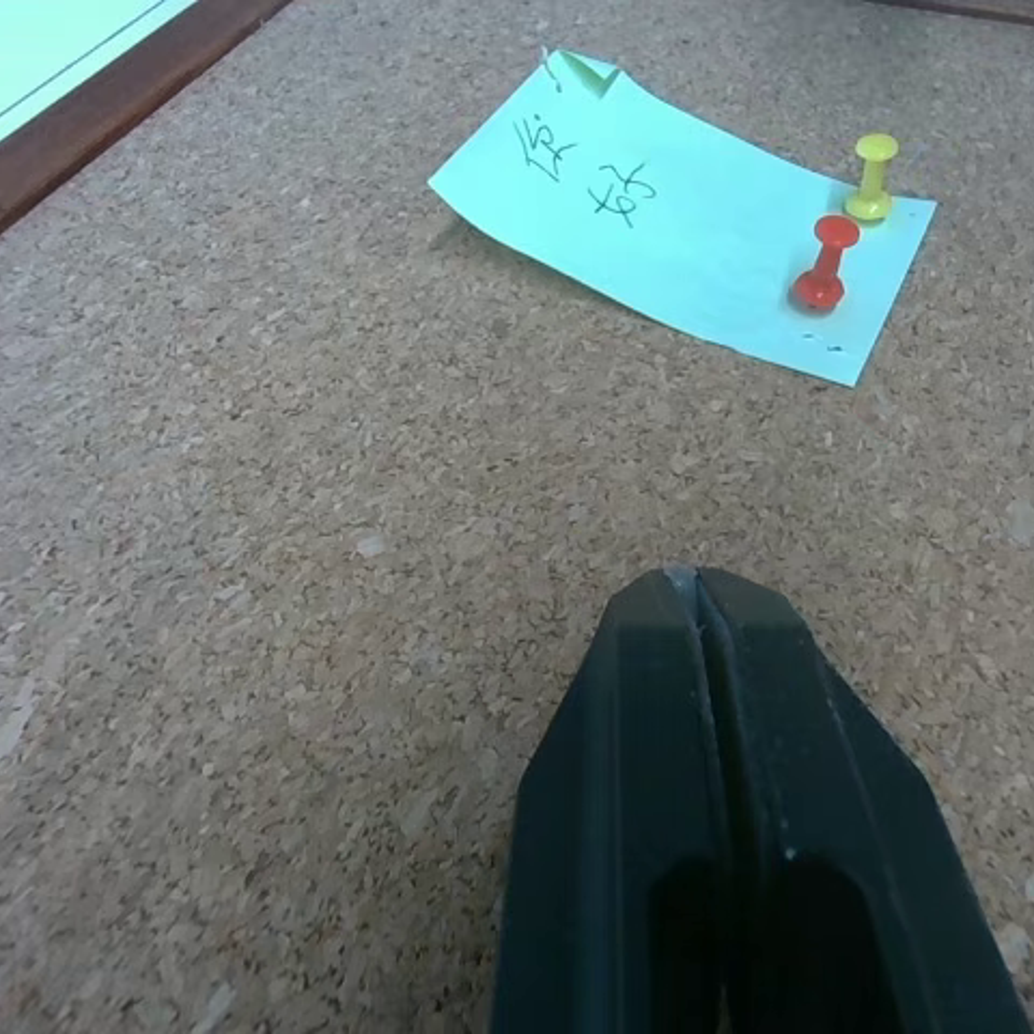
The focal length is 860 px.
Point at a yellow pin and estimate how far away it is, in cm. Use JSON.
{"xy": [873, 175], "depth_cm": 14.3}
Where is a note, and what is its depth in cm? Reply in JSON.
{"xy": [668, 218], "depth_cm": 15.1}
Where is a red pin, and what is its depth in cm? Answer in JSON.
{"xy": [823, 257], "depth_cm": 13.0}
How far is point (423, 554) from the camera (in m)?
0.111
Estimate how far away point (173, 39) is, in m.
0.185
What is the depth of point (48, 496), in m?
0.116
